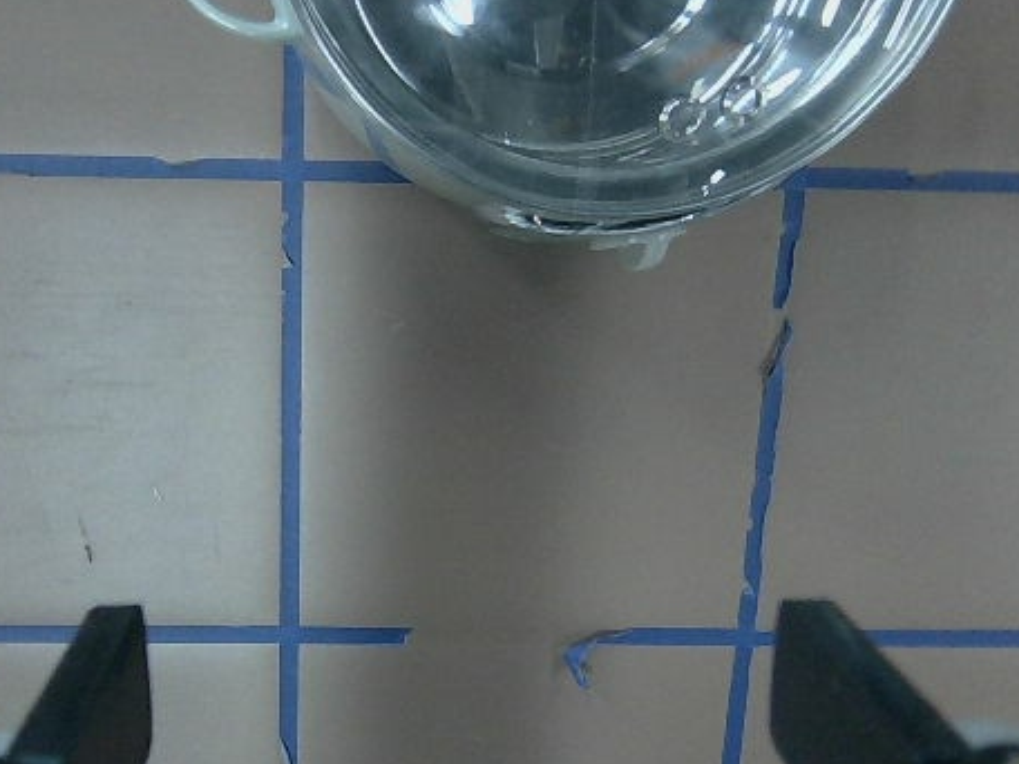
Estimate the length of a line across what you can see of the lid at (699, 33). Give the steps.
True size: about 21.1 cm
Opposite edges: (309, 33), (932, 33)
Size in the image = 932 - 309 = 623 px
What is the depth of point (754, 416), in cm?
51.7
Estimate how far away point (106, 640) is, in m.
0.130
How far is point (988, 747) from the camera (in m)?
0.109
